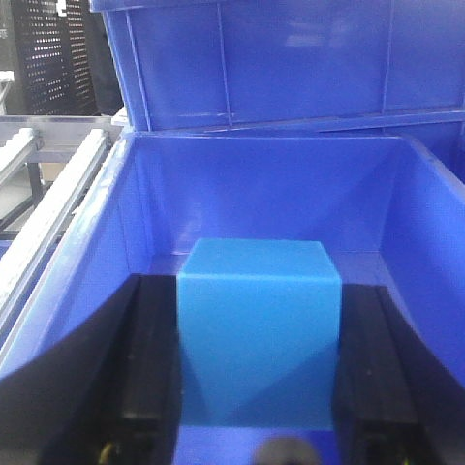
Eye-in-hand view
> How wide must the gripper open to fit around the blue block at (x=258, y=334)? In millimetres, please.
About 33 mm.
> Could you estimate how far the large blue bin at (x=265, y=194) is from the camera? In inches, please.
About 23.3 in.
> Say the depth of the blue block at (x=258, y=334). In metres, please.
About 0.103 m.
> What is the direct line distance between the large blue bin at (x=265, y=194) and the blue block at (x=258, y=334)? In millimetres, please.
About 493 mm.
